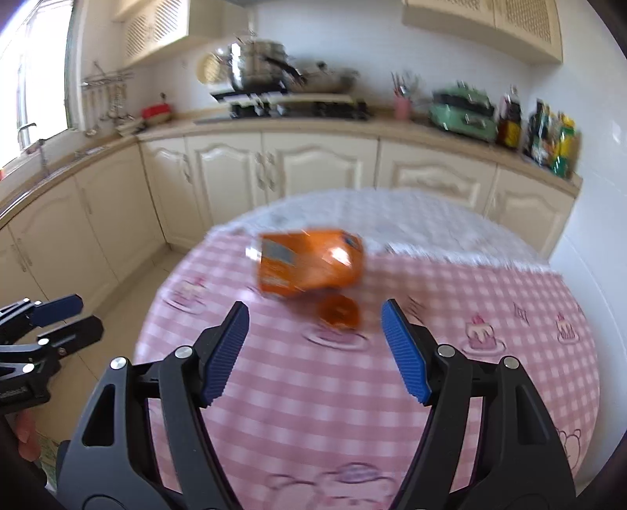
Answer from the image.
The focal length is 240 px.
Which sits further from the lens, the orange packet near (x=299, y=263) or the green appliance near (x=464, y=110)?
The green appliance is further away.

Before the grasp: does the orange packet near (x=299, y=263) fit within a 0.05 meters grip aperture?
no

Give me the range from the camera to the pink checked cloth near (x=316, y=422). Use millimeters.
Approximately 135 millimeters.

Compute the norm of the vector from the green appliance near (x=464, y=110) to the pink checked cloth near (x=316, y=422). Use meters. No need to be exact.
That's roughly 0.92 meters.

